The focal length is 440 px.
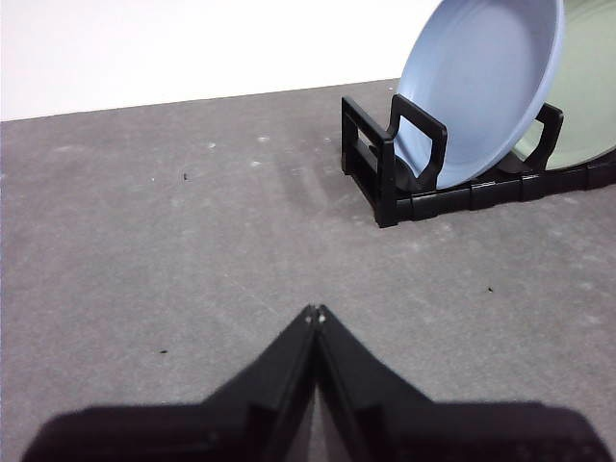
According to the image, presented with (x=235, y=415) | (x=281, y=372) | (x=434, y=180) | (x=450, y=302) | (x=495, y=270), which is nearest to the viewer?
(x=235, y=415)

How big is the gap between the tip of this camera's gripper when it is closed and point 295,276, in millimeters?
188

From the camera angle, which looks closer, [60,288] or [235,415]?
[235,415]

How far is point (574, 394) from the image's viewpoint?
0.757 feet

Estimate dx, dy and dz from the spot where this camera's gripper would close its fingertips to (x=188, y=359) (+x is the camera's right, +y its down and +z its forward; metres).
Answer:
(-0.076, 0.049, 0.129)

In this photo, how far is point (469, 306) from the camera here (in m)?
0.288

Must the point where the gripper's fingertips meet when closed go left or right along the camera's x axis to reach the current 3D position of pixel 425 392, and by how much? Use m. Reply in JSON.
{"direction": "right", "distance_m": 0.060}

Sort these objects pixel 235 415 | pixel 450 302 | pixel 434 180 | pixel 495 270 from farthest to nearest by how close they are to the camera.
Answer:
pixel 434 180 → pixel 495 270 → pixel 450 302 → pixel 235 415

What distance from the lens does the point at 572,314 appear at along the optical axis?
0.278m

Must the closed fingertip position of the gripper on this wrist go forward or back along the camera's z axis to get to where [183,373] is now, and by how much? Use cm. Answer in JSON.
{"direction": "forward", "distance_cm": 12.0}

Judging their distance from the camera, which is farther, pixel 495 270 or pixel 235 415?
pixel 495 270

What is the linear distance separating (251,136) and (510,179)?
0.315 metres

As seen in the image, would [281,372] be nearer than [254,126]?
Yes

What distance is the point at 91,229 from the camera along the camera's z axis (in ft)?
1.262

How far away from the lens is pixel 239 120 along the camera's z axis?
1.980 ft

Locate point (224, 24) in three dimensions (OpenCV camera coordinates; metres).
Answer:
(-0.135, -0.308, 0.653)

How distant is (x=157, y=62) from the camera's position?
66.1 cm

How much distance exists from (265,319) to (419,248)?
13.5cm

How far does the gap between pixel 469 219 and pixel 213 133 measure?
1.148 ft

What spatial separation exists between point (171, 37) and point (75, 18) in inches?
5.05

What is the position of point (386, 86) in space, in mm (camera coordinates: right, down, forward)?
(115, -235, 706)

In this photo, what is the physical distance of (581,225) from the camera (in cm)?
35.9

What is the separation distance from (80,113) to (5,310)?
449mm

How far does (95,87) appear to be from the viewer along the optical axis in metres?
0.662

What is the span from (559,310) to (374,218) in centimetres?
15.7

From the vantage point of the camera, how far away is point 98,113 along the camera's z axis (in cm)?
65.7

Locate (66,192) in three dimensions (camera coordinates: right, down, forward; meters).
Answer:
(-0.253, -0.039, 0.447)
